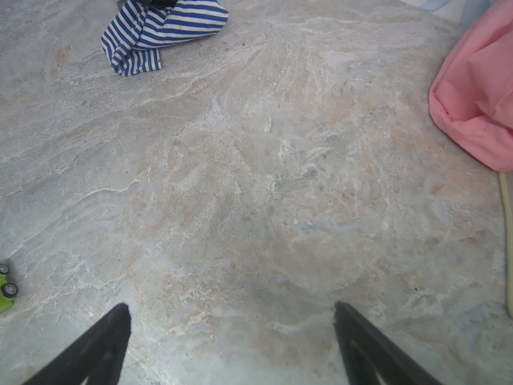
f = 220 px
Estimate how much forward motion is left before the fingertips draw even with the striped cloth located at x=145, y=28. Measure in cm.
31.0 centimeters

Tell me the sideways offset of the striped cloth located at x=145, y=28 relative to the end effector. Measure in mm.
122 millimeters left

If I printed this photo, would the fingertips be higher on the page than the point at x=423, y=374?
yes

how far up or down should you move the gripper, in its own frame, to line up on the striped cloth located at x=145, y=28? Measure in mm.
143 millimeters up

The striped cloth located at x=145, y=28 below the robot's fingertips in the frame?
no

